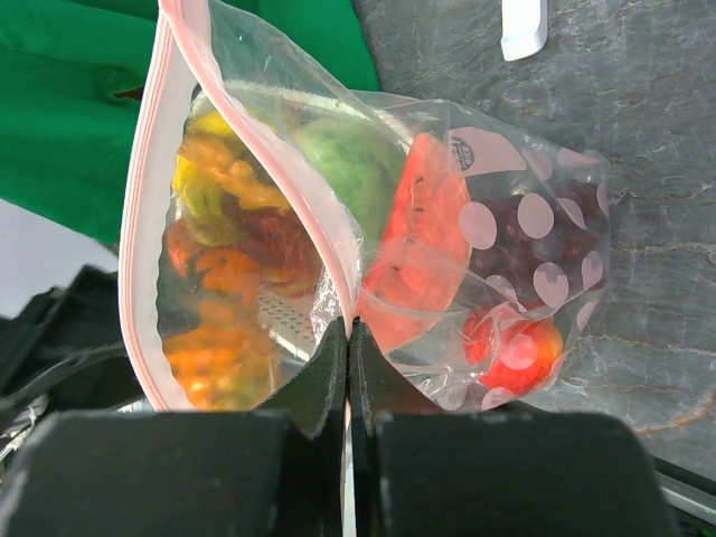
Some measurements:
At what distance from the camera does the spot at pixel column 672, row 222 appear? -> It's roughly 0.302 m from the lens.
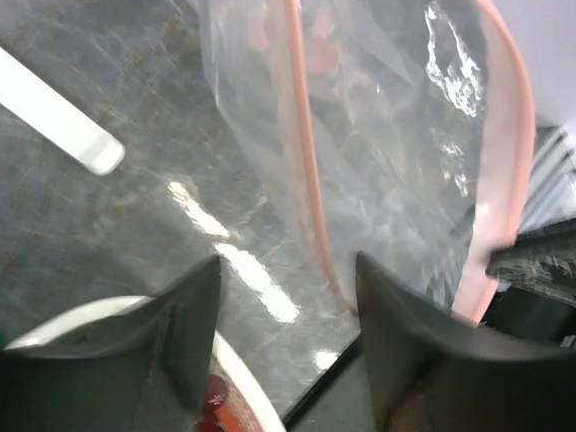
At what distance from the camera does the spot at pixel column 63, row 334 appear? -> It's roughly 0.222 m from the lens.
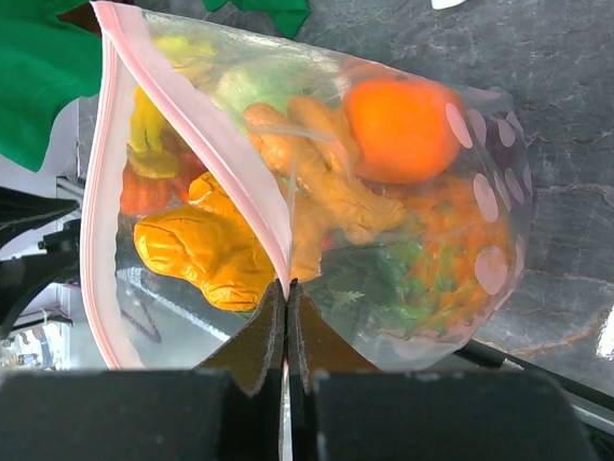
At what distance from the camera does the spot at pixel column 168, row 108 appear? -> It's roughly 0.125 m from the lens.
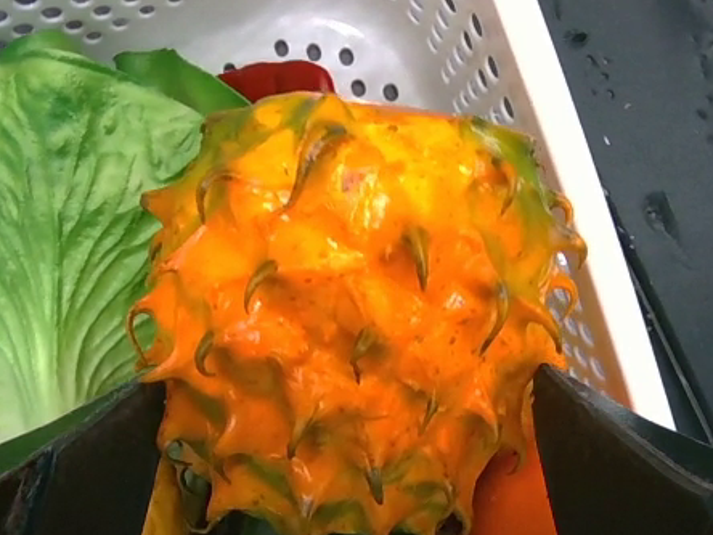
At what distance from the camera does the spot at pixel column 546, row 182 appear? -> It's roughly 0.165 m from the lens.
